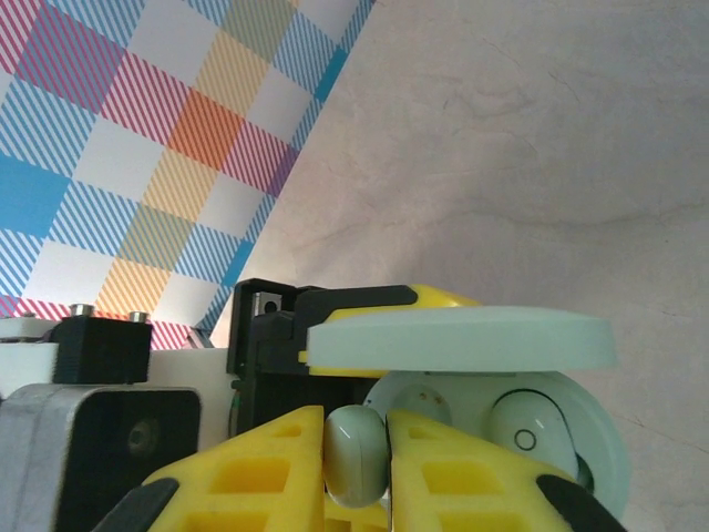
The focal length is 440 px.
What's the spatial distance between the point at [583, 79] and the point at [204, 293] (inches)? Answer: 24.0 in
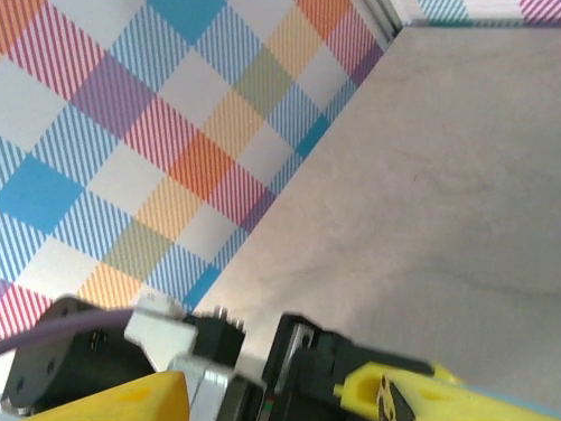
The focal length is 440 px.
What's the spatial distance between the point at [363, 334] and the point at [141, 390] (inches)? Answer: 18.7 in
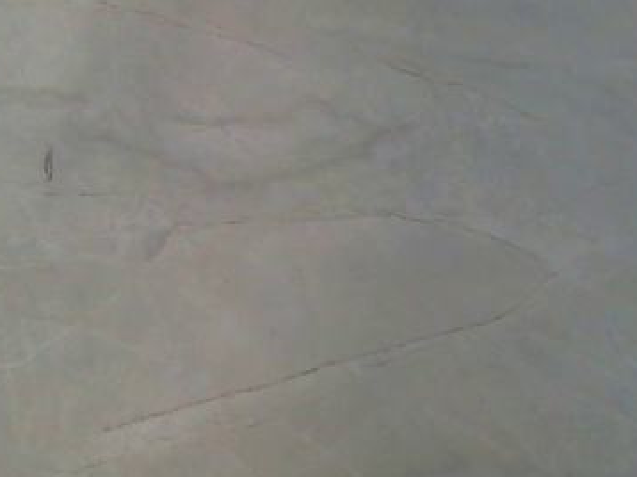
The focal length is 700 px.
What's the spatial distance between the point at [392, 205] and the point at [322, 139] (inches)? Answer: 1.2 in
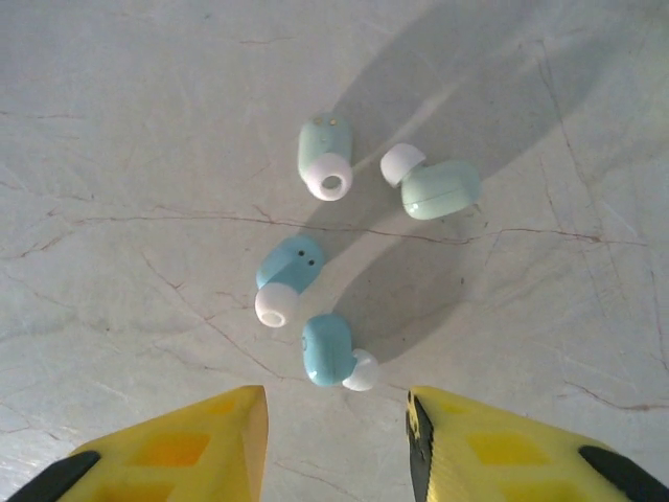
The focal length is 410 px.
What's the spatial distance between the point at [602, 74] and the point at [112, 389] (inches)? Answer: 7.2 in
